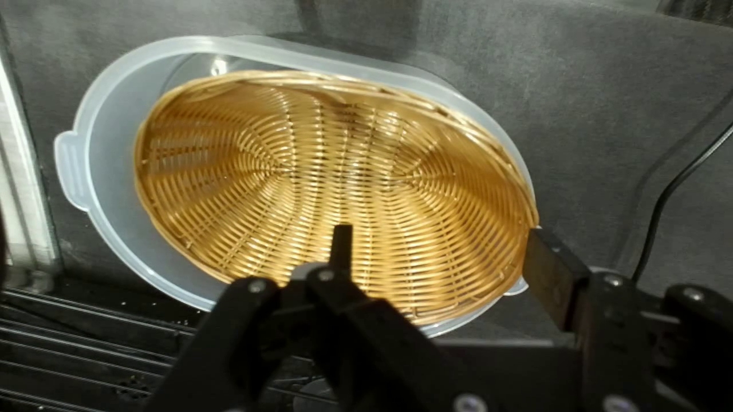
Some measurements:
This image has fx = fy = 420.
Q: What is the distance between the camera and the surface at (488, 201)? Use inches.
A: 10 in
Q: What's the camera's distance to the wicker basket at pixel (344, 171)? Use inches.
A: 12 in
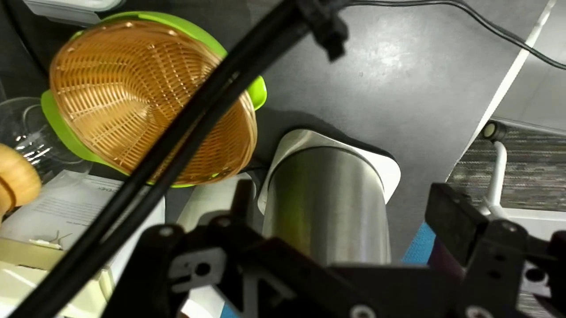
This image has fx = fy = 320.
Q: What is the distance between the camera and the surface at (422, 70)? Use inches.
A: 14 in
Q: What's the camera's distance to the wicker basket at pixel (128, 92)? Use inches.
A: 14 in
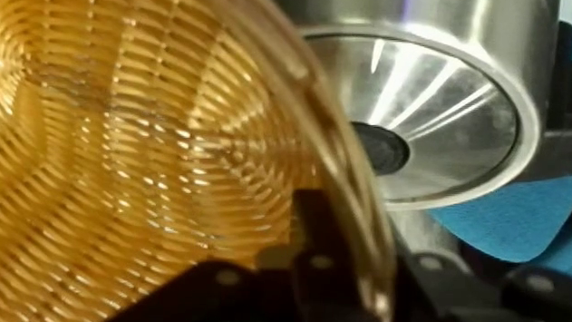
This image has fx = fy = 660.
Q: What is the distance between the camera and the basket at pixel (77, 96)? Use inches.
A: 9 in
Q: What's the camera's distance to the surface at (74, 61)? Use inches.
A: 9 in
